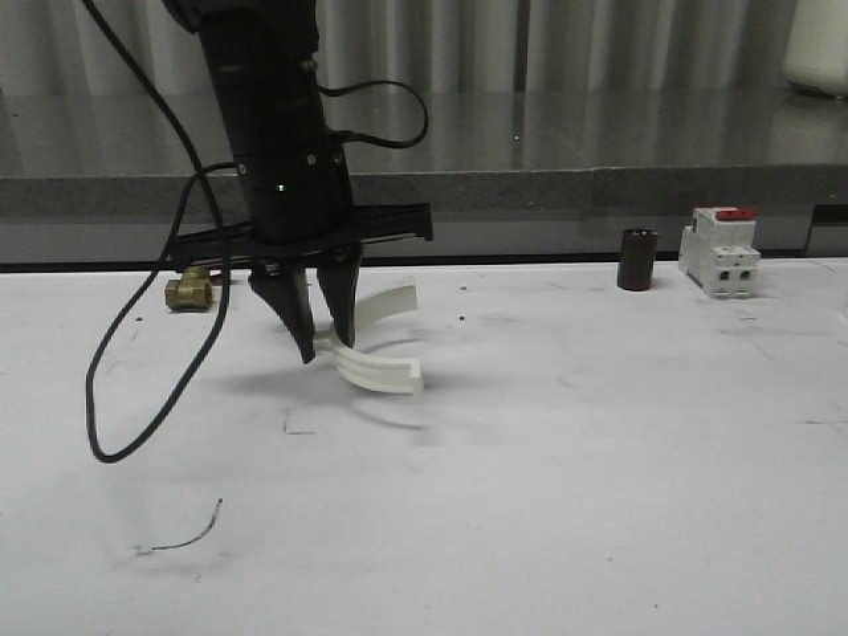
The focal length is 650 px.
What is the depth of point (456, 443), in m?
0.39
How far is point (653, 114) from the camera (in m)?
1.24
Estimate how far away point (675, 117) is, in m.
1.31
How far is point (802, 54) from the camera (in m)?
1.05
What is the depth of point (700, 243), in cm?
58.1
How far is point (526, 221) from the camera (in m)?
0.65
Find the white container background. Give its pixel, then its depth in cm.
(816, 53), 101.4 cm
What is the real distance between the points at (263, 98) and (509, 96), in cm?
94.0
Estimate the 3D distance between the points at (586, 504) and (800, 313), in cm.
32.5
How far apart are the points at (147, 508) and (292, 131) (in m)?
0.21
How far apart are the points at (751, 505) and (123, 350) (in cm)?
44.4
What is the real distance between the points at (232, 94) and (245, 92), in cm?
0.9
